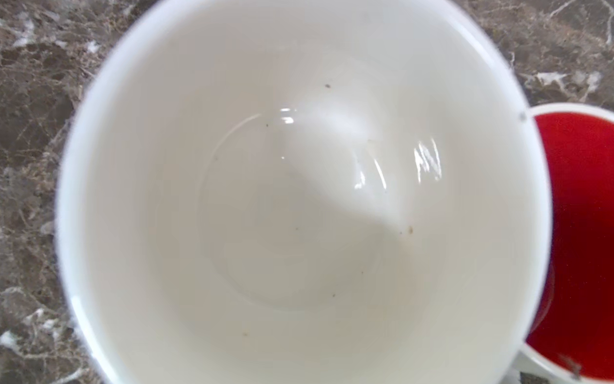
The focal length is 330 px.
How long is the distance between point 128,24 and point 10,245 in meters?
0.143

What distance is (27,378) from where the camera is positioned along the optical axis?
0.542ft

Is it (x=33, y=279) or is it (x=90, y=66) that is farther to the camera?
(x=90, y=66)

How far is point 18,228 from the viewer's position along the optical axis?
19.1 cm

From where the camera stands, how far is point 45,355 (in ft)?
0.551

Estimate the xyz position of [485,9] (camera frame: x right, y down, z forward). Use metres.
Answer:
(0.125, -0.118, 0.227)

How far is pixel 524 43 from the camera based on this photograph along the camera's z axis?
0.216m

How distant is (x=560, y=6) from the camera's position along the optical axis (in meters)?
0.226

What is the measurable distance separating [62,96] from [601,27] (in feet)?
1.162

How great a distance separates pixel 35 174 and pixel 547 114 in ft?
0.831

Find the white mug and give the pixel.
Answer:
[303,213]

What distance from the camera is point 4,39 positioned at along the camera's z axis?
23.3cm

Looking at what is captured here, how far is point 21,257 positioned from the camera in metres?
0.185

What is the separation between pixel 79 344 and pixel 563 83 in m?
0.315

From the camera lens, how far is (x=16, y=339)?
0.563 ft

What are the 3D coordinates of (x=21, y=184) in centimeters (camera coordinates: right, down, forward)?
(-15.8, -0.3, 19.9)

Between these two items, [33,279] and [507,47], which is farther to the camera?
[507,47]
